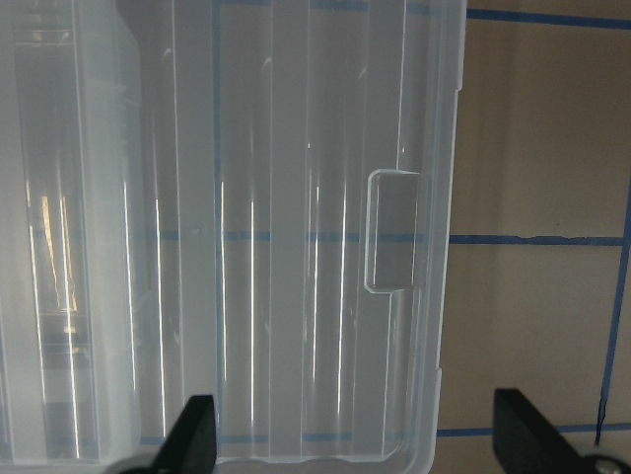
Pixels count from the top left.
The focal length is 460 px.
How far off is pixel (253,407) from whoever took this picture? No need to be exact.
Its depth is about 52 centimetres.
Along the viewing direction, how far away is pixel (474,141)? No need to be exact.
Pixel (474,141) sits about 50 centimetres away.
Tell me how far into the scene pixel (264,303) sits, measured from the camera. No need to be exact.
I'd say 51 centimetres.
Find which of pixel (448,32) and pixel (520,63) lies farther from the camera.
It would be pixel (520,63).
